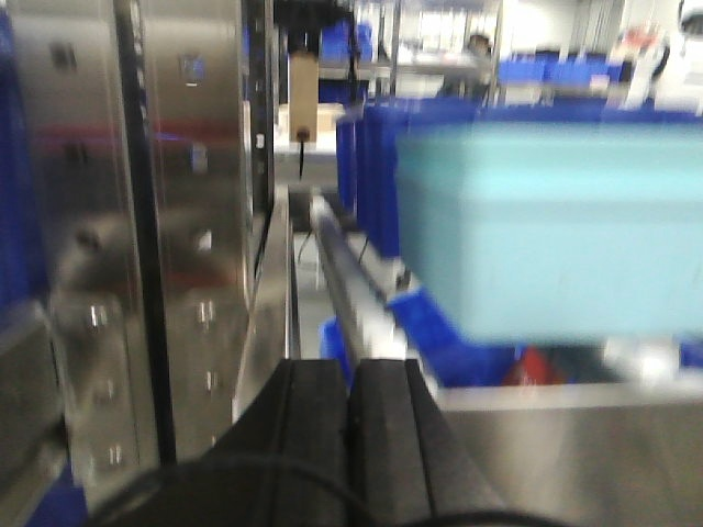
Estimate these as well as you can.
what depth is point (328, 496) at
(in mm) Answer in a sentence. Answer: Point (328, 496) has a depth from the camera of 70 millimetres.
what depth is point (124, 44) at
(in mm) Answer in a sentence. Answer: Point (124, 44) has a depth from the camera of 270 millimetres.
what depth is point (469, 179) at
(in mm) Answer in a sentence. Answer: Point (469, 179) has a depth from the camera of 318 millimetres.
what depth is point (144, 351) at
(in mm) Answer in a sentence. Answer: Point (144, 351) has a depth from the camera of 319 millimetres.
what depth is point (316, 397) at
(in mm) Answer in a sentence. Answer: Point (316, 397) has a depth from the camera of 95 millimetres.
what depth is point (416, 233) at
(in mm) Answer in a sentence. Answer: Point (416, 233) has a depth from the camera of 455 millimetres.
